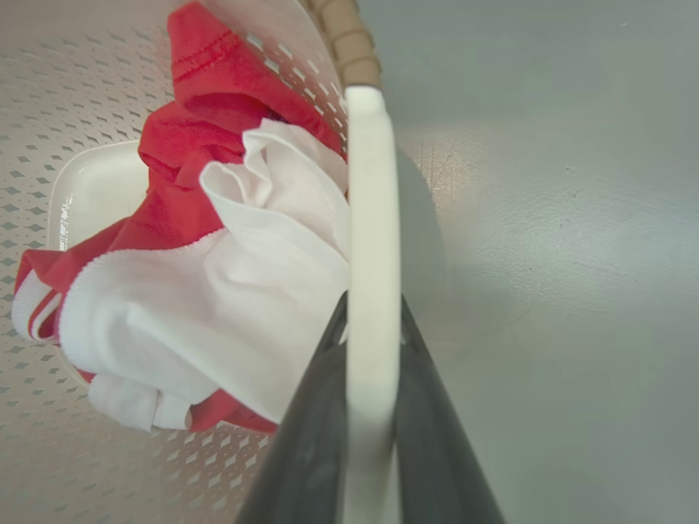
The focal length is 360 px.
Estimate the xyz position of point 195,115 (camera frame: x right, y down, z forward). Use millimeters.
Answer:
(-60, -58, 144)

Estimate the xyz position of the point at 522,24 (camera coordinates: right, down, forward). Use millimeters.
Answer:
(95, -131, 184)

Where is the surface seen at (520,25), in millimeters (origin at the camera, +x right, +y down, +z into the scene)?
(94, -130, 184)

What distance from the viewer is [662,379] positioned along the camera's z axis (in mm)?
173

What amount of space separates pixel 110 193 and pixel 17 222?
0.053m

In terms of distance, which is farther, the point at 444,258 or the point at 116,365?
the point at 444,258

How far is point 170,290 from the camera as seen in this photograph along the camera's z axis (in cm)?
12.2

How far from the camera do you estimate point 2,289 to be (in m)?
0.225

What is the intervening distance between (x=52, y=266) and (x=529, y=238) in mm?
230

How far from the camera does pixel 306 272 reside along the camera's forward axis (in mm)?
114

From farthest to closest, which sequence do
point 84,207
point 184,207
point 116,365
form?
point 84,207 > point 184,207 > point 116,365

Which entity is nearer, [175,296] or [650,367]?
[175,296]

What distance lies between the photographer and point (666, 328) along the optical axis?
0.567 feet

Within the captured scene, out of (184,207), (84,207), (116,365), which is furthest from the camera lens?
(84,207)

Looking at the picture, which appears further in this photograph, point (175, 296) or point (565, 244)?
point (565, 244)

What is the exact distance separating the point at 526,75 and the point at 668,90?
7.5 cm

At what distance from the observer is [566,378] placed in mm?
186

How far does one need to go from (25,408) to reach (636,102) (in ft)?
1.251

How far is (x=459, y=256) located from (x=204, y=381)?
0.457 ft

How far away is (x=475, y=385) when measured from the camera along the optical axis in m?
0.198

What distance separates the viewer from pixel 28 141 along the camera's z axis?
210mm

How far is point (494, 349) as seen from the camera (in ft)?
0.639

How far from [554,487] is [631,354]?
0.087 m
